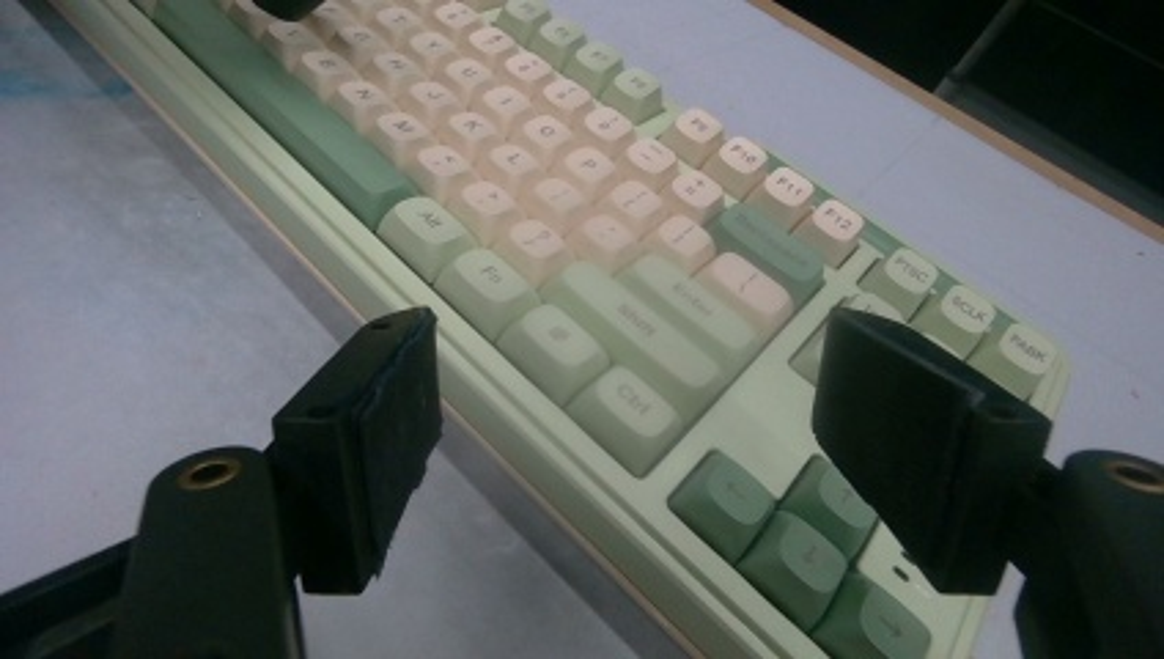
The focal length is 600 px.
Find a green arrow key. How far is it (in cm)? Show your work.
Location: (783, 528)
Edge pixels: (771, 601), (819, 537)
Span in the image = sqrt((819 - 771)^2 + (601 - 537)^2) = 80 px
Physical span ≈ 1.6 cm
Depth = focal length * physical span / span in the image = 600 * 1.6 / 80 = 12.0 cm
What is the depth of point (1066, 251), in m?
0.30
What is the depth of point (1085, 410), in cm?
22.6
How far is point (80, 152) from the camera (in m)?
0.18
